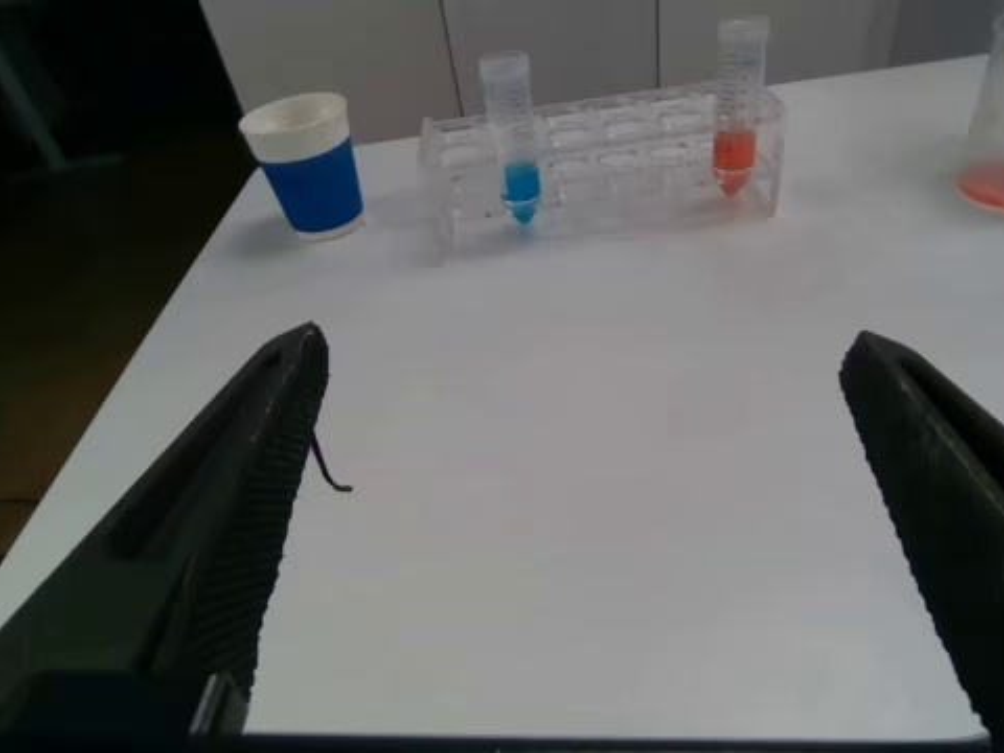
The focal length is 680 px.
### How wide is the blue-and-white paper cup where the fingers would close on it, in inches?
~2.5 inches

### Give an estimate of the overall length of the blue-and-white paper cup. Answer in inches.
~4.2 inches

